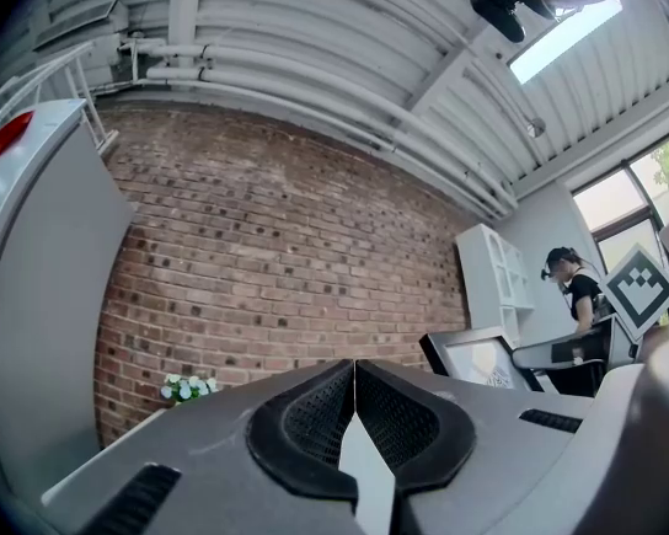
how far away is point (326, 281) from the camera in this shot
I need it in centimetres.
That's 90 cm.
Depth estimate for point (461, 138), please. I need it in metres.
The camera is 1.36 m from point (461, 138).
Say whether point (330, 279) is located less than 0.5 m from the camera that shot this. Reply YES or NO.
NO
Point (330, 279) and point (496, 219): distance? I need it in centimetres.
I'd say 248 cm.
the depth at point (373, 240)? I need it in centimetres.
109 cm, roughly.
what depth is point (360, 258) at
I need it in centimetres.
Point (360, 258) sits about 102 cm away.
